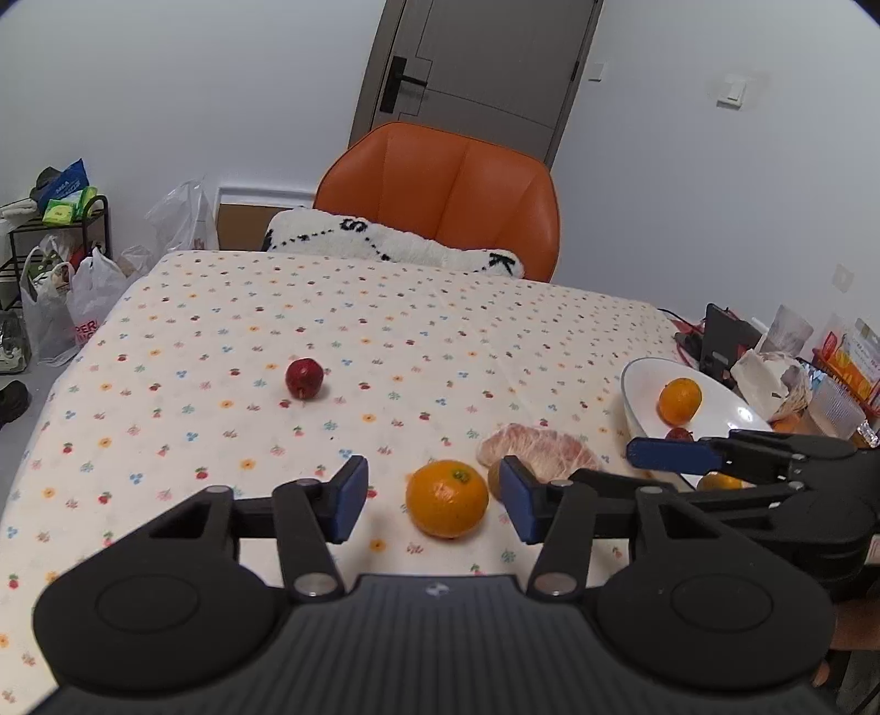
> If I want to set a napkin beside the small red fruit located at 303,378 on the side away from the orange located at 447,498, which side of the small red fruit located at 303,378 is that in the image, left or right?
Left
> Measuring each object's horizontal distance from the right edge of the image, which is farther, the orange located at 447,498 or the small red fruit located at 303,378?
The small red fruit
